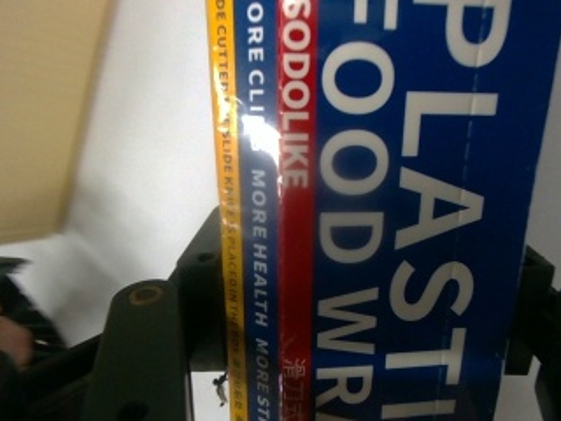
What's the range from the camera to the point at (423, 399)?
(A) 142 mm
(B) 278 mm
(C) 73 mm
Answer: (C)
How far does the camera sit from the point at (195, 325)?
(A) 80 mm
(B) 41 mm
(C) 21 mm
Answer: (A)
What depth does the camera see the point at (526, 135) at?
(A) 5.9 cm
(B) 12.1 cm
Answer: (A)
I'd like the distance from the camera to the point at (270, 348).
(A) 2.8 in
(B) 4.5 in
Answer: (A)
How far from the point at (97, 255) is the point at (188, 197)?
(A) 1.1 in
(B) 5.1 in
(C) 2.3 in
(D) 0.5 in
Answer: (B)
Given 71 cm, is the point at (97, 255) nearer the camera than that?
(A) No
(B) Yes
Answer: (B)
